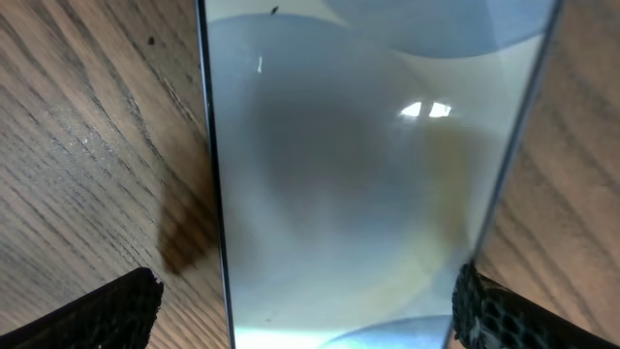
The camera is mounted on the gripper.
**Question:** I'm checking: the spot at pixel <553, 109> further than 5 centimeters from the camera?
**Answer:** yep

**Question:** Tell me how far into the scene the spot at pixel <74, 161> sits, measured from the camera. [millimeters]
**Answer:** Close to 87 millimeters.

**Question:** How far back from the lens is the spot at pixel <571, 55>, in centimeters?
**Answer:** The depth is 7.8 centimeters.

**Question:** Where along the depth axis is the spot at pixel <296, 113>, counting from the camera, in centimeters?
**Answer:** The camera is 8.1 centimeters from the spot at pixel <296, 113>.

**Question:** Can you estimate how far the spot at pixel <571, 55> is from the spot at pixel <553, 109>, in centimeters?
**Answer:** Straight line: 1.3 centimeters.

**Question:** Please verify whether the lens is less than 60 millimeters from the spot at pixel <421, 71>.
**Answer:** nope

